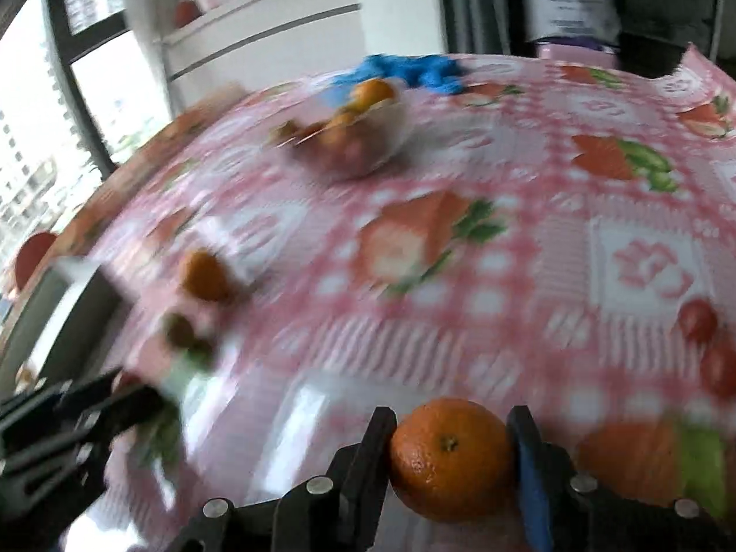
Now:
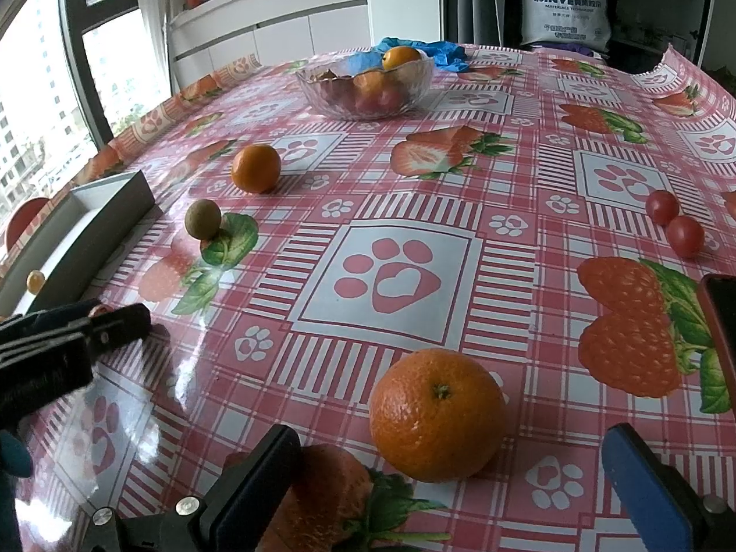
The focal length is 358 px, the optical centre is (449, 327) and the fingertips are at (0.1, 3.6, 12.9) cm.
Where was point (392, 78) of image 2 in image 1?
[359, 130]
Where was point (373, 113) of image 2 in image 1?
[342, 174]
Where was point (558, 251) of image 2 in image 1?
[554, 421]
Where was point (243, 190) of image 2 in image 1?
[197, 297]
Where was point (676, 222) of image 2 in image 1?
[712, 350]
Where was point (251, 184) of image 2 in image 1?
[200, 300]
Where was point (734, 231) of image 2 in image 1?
out of view
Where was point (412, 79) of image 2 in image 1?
[386, 125]
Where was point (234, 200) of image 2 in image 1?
[192, 308]
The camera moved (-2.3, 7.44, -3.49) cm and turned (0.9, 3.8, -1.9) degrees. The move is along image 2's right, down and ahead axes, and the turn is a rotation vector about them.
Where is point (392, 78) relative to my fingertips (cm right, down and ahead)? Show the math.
Same point in image 1: (359, 130)
Lens distortion: too large to triangulate
Estimated depth ≈ 22.8 cm
Right of the camera ≈ -4.5 cm
Down from the camera ≈ -19.5 cm
Offset = (right, down, depth) - fingertips = (-4.5, -19.5, 22.8) - (0.1, 3.6, 12.9) = (-4.6, -23.1, 9.9) cm
Is that point where the fingertips would close? no
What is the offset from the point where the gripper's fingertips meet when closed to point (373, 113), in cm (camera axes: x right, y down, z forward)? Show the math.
Same point in image 1: (342, 174)
Lens distortion: too large to triangulate
Estimated depth ≈ 25.4 cm
Right of the camera ≈ -6.3 cm
Down from the camera ≈ -17.8 cm
Offset = (right, down, depth) - fingertips = (-6.3, -17.8, 25.4) - (0.1, 3.6, 12.9) = (-6.4, -21.4, 12.5) cm
Is that point where the fingertips would close? no
